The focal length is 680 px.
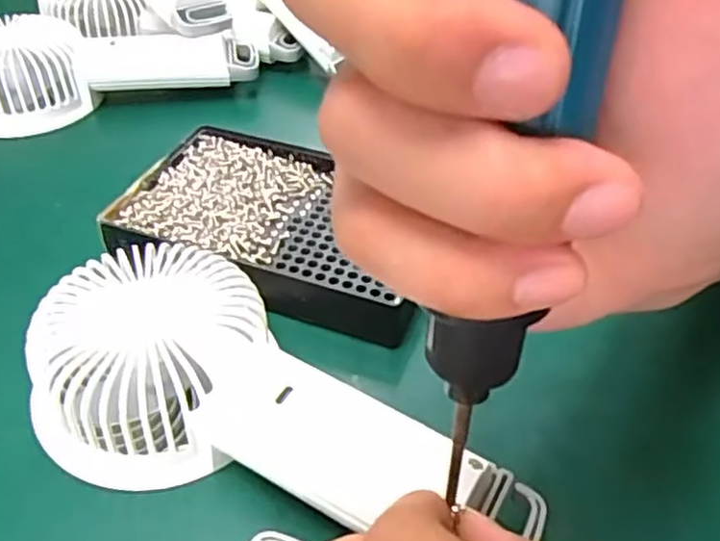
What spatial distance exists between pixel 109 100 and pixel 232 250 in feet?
0.575

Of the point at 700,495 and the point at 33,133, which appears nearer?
the point at 700,495

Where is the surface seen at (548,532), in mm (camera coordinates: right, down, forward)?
(55, 77, 203)

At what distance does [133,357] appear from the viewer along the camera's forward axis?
0.725ft

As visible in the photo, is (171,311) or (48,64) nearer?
(171,311)

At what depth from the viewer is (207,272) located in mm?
245

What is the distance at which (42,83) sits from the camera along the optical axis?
377 mm

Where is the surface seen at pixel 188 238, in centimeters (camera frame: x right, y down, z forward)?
(-7.4, -1.4, 29.1)

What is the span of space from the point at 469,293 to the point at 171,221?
0.677ft

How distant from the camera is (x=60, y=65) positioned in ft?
1.250

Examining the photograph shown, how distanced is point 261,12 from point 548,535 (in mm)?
370

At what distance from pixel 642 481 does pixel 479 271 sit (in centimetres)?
14.8

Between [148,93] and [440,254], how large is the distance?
13.17 inches

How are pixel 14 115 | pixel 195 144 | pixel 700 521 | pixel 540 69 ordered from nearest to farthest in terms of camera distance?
pixel 540 69, pixel 700 521, pixel 195 144, pixel 14 115

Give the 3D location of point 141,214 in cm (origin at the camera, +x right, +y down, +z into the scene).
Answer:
(-9.8, -2.5, 30.1)

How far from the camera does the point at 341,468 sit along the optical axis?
204mm

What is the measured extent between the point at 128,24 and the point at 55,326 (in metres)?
0.286

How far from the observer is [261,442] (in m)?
0.210

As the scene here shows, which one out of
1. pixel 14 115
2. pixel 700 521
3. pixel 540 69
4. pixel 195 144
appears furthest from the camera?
pixel 14 115

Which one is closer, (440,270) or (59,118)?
(440,270)

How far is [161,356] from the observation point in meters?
0.220

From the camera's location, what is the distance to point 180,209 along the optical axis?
0.303m

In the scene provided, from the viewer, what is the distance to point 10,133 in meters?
0.376
